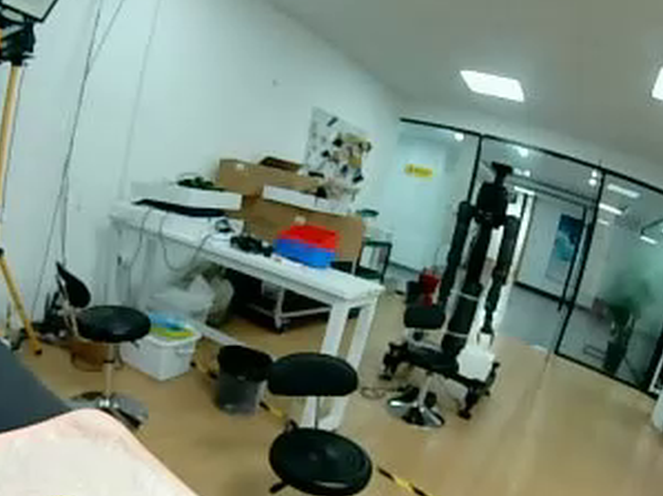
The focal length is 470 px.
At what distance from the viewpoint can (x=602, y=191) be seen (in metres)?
3.83

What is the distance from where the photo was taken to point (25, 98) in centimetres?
182.4

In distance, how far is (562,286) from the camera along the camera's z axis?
159.29 inches

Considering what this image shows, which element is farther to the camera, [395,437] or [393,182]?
[393,182]

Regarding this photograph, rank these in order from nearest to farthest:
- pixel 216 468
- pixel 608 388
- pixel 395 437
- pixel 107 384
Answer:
pixel 216 468 → pixel 107 384 → pixel 395 437 → pixel 608 388

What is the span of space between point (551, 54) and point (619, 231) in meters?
1.85

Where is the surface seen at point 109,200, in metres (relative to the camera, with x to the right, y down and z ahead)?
(-1.203, -0.307, 2.384)

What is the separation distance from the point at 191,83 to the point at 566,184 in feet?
10.97

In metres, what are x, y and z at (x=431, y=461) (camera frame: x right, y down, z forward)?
(0.495, 0.961, 1.979)

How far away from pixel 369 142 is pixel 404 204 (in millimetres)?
788

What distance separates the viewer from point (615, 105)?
3.02 metres

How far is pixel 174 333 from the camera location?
2.19 m

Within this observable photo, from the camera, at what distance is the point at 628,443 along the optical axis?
272.0cm

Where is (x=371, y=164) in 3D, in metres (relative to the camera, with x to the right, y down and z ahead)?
(0.410, -0.837, 4.638)

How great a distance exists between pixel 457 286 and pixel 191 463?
1.81 metres

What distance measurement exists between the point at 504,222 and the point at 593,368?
90.03 inches

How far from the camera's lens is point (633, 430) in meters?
3.01

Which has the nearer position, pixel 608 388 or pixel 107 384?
pixel 107 384

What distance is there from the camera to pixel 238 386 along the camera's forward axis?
6.256 feet

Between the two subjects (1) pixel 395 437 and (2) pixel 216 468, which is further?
(1) pixel 395 437

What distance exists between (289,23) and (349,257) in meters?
1.84

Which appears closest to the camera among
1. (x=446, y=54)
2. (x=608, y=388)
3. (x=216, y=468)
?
(x=216, y=468)

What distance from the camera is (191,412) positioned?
187.8 cm
